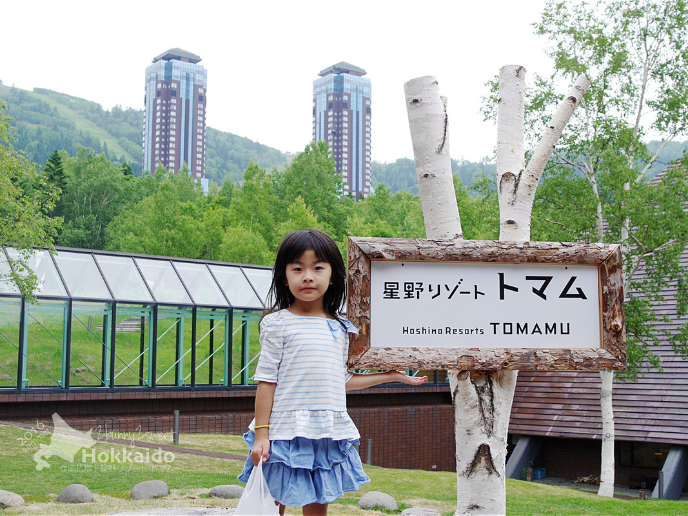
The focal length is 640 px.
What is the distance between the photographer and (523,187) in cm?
277

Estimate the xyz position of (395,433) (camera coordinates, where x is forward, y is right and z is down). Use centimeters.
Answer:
(1472, 119, 405)

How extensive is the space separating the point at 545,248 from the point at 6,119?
8.42 meters

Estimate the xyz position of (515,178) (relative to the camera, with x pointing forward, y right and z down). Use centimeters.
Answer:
(279, 75, -35)

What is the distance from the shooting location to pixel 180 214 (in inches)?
1188

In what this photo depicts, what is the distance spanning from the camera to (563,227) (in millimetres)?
11455

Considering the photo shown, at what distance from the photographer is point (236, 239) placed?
80.0 feet

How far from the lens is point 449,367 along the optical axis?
2.07 m

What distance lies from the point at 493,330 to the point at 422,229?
990 inches

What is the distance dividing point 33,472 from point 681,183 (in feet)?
33.5

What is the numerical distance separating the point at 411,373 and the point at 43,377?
341 inches

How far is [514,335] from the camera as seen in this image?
2.15 metres

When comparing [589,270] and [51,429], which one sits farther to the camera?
[51,429]

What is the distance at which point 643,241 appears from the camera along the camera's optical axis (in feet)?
35.9

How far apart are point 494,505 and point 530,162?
1.45 metres

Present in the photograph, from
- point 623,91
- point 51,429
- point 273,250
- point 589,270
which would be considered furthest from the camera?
point 273,250

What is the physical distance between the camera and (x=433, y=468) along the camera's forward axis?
49.1 ft

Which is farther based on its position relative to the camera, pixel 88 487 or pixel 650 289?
pixel 650 289

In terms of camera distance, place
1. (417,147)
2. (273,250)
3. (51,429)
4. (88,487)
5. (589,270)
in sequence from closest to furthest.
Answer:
(589,270)
(417,147)
(88,487)
(51,429)
(273,250)

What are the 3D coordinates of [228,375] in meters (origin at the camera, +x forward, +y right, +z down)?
(13.10, -2.36, 2.39)

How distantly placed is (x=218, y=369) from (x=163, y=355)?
128cm

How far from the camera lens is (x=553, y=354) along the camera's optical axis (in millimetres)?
2117

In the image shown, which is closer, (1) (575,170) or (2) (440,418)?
(1) (575,170)
